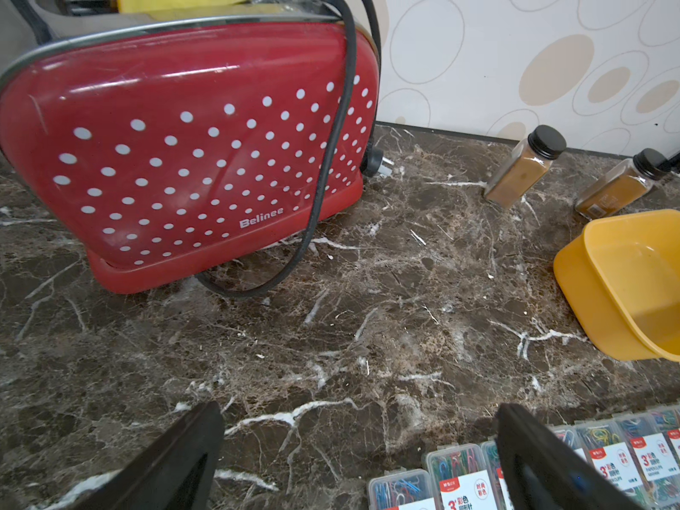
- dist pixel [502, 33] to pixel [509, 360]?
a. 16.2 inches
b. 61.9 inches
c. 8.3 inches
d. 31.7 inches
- a
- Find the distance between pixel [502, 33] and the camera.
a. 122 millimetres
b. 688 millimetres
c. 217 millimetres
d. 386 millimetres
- d
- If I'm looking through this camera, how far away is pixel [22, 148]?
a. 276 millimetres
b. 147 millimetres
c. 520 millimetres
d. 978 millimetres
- b
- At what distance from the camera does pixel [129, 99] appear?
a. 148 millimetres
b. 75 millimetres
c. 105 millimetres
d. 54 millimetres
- a
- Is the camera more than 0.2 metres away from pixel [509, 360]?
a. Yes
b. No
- a
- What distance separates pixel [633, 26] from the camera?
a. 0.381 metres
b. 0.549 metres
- a
